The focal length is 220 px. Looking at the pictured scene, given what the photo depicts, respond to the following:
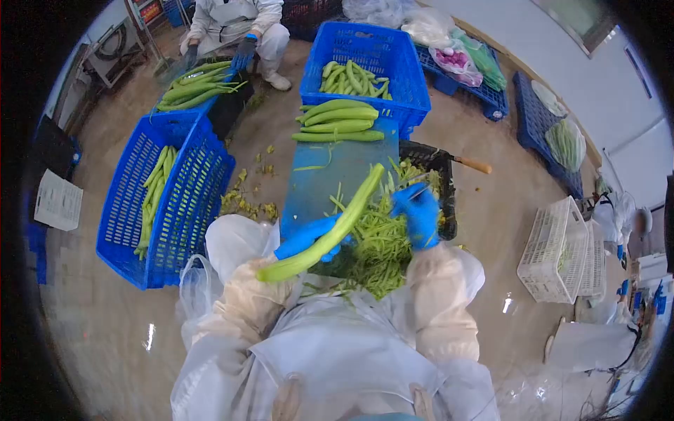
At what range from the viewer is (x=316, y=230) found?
40.3 cm

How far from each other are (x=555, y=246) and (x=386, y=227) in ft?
3.396

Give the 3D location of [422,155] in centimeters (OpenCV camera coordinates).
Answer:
(28.1, -28.4, 82.5)

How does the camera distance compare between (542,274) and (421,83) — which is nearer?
(421,83)

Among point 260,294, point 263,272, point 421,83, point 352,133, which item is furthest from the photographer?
point 421,83

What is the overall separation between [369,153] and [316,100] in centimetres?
26.8

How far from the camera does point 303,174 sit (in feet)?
2.041

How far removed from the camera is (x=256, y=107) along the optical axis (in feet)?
3.378

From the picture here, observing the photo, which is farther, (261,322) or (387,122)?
(387,122)

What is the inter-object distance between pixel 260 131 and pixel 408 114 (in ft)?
2.488

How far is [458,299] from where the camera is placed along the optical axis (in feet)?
1.258

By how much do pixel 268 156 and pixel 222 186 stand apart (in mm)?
277

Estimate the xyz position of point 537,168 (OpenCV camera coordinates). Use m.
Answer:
(1.448, -0.437, 1.189)

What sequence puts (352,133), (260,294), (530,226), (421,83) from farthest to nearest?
(530,226) → (421,83) → (352,133) → (260,294)

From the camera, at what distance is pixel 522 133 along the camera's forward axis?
3.909 feet

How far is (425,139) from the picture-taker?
3.752 feet

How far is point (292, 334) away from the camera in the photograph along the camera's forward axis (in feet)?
0.880

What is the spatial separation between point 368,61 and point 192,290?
154.4 cm

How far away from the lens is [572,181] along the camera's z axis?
106.6 centimetres

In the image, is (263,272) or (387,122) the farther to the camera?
(387,122)

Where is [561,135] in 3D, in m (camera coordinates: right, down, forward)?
(1.567, -0.672, 0.931)

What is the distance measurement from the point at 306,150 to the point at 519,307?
1.475m

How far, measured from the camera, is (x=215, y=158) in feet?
2.559
